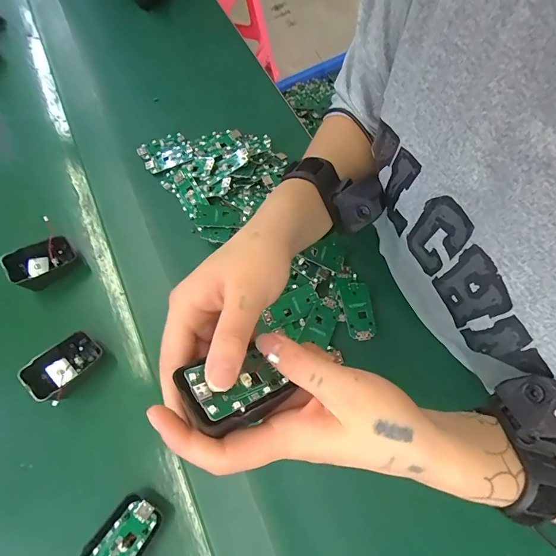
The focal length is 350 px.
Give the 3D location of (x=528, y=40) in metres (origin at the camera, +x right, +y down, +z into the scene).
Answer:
(0.114, -0.108, 0.160)

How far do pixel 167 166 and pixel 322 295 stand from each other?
0.870 feet

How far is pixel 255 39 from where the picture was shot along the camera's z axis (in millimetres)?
1356

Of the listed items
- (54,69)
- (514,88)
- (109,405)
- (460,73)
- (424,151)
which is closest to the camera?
(514,88)

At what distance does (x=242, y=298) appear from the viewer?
0.20 m

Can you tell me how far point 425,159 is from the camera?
23.1cm

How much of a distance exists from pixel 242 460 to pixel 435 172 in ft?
0.67

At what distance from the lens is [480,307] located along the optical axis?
23.6cm

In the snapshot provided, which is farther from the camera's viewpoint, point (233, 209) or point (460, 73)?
point (233, 209)

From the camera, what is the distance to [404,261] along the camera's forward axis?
1.052 ft

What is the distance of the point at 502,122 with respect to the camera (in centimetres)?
18.2

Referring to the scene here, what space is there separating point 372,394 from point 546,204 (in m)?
0.13

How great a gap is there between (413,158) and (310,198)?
78 mm

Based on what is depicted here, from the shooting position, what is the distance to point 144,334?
1.347ft

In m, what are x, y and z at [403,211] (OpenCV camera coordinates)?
(0.097, -0.051, 0.273)

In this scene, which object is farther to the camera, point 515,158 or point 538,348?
point 538,348

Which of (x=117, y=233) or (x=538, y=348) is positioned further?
(x=117, y=233)

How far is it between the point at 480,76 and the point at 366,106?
5.48 inches

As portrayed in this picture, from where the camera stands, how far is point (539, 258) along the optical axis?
0.620 feet

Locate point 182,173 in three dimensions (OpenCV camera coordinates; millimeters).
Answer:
(-123, -135, 454)

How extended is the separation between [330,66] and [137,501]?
99.6 centimetres

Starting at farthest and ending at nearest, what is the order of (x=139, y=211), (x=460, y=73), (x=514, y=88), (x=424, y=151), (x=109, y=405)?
(x=139, y=211), (x=109, y=405), (x=424, y=151), (x=460, y=73), (x=514, y=88)

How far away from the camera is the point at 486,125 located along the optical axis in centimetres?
18.8
